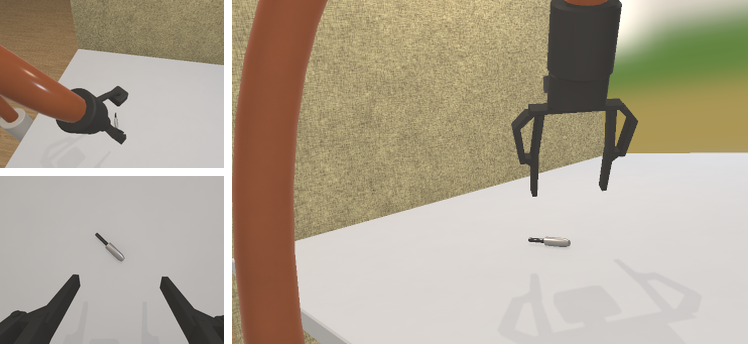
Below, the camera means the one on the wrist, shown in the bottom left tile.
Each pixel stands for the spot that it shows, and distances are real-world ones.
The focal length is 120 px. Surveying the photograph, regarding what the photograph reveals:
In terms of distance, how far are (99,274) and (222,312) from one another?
224mm

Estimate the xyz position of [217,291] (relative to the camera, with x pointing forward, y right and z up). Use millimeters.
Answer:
(189, 182, -54)

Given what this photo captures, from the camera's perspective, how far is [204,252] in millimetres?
198

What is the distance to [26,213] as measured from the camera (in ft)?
0.806

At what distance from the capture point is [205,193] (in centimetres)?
20.7

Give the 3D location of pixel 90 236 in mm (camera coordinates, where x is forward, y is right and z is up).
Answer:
(226, -39, 43)

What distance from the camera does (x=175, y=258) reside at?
0.666ft

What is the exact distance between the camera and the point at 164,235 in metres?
0.209

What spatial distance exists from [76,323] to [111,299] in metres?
0.080

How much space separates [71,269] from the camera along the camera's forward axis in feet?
0.739

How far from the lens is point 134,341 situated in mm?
199

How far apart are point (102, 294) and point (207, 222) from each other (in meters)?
0.225

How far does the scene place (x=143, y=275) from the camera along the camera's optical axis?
0.681ft

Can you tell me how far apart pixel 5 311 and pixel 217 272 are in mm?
399

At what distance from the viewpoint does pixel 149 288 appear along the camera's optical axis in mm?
204

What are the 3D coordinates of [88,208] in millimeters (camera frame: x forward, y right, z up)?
(231, -43, 95)
